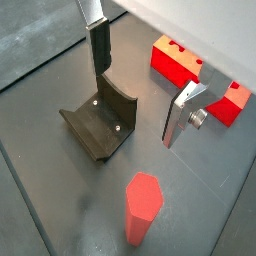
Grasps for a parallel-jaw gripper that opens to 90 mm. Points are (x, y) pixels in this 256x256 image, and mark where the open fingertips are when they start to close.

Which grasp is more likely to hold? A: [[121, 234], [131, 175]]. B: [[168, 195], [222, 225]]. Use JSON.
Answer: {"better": "A", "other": "misses"}

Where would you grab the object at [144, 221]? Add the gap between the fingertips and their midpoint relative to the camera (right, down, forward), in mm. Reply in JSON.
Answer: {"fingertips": [[116, 192], [166, 221]], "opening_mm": 54, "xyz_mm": [16, 60, 158]}

